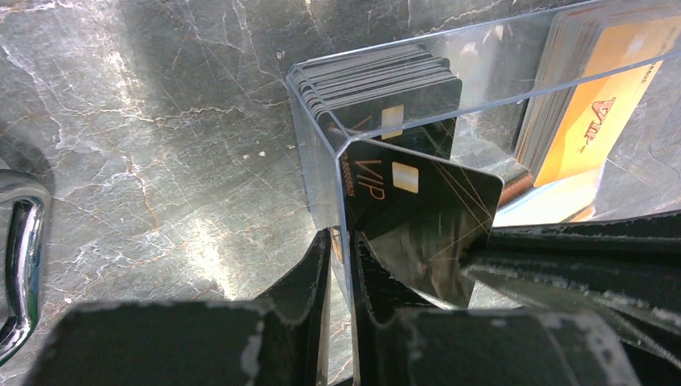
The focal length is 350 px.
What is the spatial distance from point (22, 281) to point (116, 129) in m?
0.08

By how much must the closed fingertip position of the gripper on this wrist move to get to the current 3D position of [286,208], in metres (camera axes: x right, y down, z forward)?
(-0.030, -0.011, 0.036)

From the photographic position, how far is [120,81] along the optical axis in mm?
120

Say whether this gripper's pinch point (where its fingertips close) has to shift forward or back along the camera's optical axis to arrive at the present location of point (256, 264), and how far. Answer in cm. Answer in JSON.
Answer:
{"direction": "forward", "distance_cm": 5.5}

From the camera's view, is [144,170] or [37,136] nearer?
[37,136]

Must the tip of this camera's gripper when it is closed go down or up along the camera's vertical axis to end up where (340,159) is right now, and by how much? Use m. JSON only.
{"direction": "up", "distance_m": 0.031}

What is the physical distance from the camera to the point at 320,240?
0.425 feet

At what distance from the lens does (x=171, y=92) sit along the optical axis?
128mm

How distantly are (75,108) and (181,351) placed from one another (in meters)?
0.13

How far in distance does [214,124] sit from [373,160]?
68 mm

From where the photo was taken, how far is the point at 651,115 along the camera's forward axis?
0.859 feet

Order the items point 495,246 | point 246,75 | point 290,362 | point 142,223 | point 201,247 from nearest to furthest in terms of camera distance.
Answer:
point 290,362 < point 495,246 < point 246,75 < point 142,223 < point 201,247

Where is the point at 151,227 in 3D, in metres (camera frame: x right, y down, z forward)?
(-0.091, 0.015, 0.162)

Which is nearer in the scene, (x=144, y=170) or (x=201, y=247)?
(x=144, y=170)

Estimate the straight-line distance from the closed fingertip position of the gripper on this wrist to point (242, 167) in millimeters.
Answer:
56

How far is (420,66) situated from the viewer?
5.14 inches

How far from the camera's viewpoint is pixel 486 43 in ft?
0.54

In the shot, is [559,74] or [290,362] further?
[559,74]

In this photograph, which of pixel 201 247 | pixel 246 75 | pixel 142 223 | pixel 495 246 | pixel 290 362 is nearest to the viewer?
pixel 290 362

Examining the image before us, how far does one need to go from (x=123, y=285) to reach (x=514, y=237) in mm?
184

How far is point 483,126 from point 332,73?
11.1 cm

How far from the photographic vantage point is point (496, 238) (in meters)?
0.11

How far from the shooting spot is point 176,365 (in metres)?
0.03

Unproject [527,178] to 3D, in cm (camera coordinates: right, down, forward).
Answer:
(12.9, -1.1, 24.7)

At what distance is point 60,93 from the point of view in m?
0.12

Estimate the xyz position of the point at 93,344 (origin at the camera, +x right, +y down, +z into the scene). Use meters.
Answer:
(-0.023, 0.013, 0.031)

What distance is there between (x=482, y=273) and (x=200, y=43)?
12.3cm
